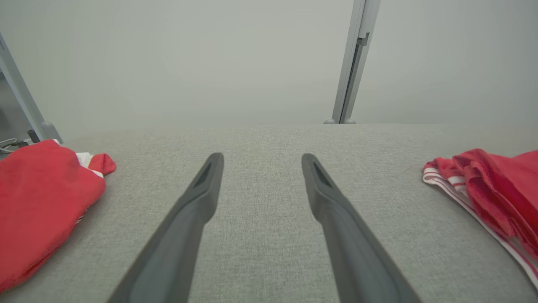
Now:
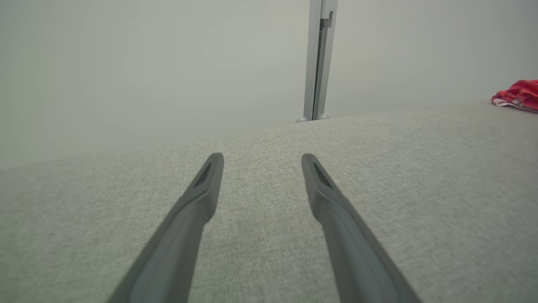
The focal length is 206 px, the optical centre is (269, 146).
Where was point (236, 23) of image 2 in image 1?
[286, 37]
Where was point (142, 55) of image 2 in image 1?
[212, 56]
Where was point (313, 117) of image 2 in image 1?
[341, 120]
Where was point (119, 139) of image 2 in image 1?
[184, 118]
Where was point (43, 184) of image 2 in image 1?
[164, 140]
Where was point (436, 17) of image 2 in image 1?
[468, 42]
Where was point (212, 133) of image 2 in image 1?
[254, 122]
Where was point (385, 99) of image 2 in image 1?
[410, 112]
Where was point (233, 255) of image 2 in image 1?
[275, 184]
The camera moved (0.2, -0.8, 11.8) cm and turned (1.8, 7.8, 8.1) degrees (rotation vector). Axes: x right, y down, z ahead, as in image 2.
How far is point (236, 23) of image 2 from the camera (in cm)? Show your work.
Match in image 1: (286, 37)
Lens distortion: small
With the camera's turn undone = (286, 37) rotated by (-1.8, -7.8, -8.1) degrees = (243, 46)
Disparity in y = 46 − 23 = 23 px
Pixels from centre = 46 − 146 = -100 px
Depth = (focal length × move down − pixels from centre × move ahead) ÷ disparity = (206 × (-0.8) − (-100) × 11.8) ÷ 23 = (-164.8 − (-1180)) ÷ 23 = 1015.2 ÷ 23 = 44.1 cm
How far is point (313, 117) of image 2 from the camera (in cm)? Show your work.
Match in image 1: (341, 120)
Lens distortion: small
With the camera's turn undone = (341, 120) rotated by (-1.8, -7.8, -8.1) degrees = (307, 120)
Disparity in x = 307 − 313 = -6 px, too small to triangulate
Estimated depth ≈ 60.8 cm
